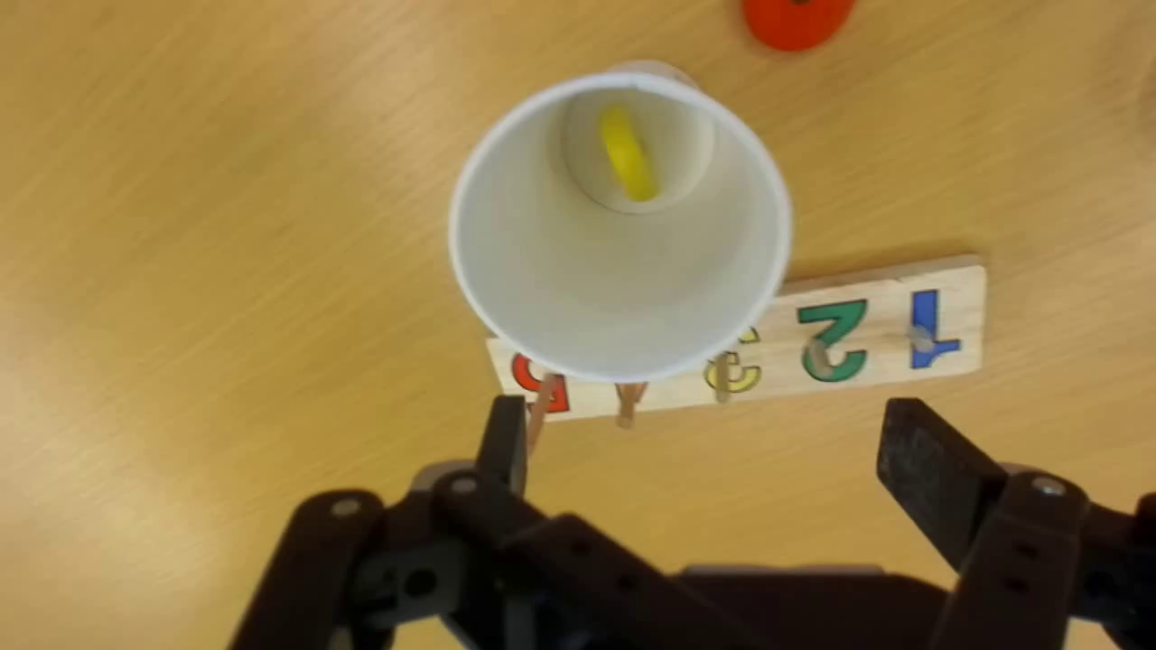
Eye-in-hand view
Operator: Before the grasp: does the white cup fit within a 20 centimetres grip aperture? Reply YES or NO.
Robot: YES.
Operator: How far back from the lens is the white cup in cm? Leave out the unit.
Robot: 22.9
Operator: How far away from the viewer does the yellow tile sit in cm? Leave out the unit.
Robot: 24.5
